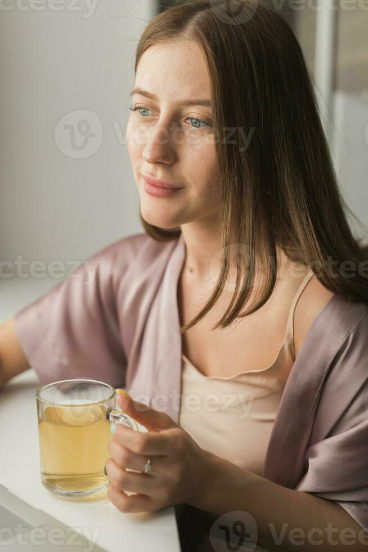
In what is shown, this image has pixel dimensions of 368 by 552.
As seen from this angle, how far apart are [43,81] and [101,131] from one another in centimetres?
18

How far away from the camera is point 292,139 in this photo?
810mm

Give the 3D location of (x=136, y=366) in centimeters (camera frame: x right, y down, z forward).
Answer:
(-7, 14, 100)

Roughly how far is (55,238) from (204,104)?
3.39 feet

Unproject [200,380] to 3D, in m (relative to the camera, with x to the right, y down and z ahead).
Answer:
(0.02, 0.14, 0.89)

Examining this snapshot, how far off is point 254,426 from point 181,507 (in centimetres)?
14

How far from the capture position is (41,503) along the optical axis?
0.68m

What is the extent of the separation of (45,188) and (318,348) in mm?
1061

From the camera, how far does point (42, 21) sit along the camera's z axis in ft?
5.16

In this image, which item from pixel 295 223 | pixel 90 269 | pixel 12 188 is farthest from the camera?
pixel 12 188

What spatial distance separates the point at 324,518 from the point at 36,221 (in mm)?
1165

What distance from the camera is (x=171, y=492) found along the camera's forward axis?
0.67 m

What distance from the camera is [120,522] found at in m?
0.66

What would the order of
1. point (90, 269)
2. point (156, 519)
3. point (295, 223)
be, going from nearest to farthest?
point (156, 519) → point (295, 223) → point (90, 269)

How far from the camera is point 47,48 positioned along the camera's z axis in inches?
62.5

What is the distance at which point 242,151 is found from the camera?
770 mm

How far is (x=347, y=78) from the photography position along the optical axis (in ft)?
5.62

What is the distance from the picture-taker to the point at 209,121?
2.52 ft

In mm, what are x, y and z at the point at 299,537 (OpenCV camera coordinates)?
(131, 297, 757)

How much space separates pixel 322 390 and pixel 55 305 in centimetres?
45

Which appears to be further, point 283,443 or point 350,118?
point 350,118

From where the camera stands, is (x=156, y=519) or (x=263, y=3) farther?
(x=263, y=3)

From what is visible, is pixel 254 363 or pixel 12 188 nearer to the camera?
pixel 254 363
